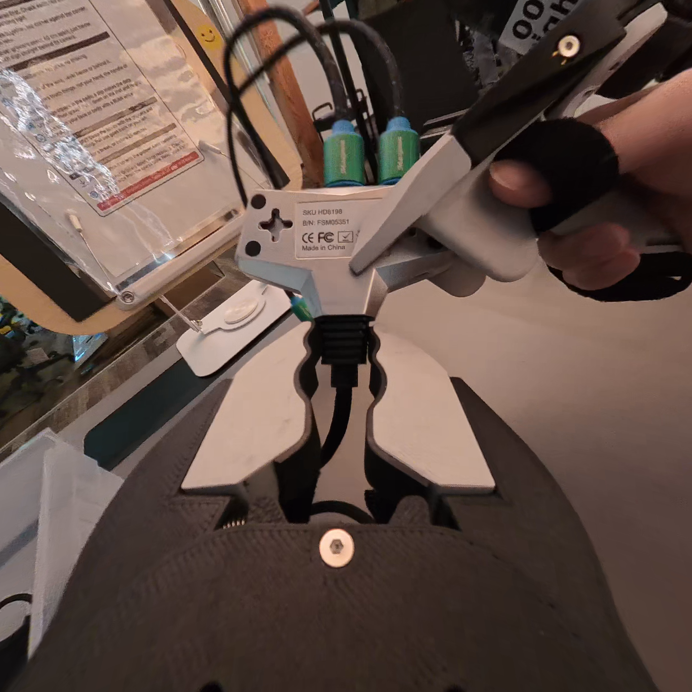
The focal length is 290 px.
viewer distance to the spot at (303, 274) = 12.7 cm
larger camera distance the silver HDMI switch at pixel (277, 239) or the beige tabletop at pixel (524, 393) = The beige tabletop
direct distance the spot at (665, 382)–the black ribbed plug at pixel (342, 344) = 22.5 cm
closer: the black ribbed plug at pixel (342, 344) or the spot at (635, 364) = The black ribbed plug at pixel (342, 344)
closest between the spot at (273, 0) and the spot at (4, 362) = The spot at (4, 362)
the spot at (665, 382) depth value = 19.3 cm
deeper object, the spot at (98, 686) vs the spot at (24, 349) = The spot at (24, 349)
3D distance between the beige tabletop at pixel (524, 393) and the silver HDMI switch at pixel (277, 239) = 20.9 cm
